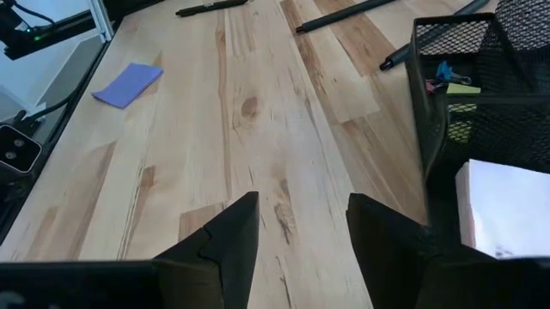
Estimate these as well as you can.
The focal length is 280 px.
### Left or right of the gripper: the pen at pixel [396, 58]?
right

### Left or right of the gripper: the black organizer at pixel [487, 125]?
right

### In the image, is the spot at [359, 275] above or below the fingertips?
below

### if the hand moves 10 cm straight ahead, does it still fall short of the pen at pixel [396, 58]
yes

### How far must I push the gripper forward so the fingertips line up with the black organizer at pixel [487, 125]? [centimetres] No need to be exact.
~4 cm

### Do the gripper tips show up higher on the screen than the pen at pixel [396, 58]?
no

